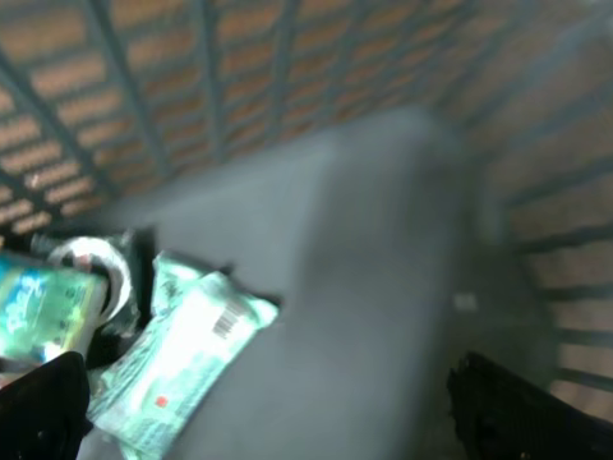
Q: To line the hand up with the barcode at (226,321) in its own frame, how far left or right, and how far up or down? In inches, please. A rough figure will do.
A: 1in left, 4in down
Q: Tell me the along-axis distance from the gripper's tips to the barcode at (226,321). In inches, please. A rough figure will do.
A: Roughly 5in
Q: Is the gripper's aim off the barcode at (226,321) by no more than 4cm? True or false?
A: False
